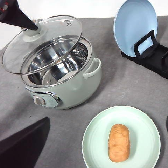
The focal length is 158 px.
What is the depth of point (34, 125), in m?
0.113
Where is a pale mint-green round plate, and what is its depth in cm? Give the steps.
Position in the image: (98, 140)
Opposite edges: (83, 136), (159, 136)
Span in the image = 159 - 83 = 76 px
Physical span ≈ 19.8 cm
Distance = focal length × physical span / span in the image = 158 × 19.8 / 76 = 41.2 cm
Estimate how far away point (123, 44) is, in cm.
56.3
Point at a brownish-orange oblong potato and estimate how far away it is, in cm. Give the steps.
Position in the image: (119, 143)
Opposite edges: (108, 143), (130, 143)
Span in the image = 130 - 108 = 22 px
Physical span ≈ 5.2 cm
Distance = focal length × physical span / span in the image = 158 × 5.2 / 22 = 37.3 cm
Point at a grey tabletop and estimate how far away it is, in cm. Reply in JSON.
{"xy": [133, 88], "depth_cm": 53.0}
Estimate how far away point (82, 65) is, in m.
0.579
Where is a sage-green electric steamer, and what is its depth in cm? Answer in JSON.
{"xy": [68, 91], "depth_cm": 45.3}
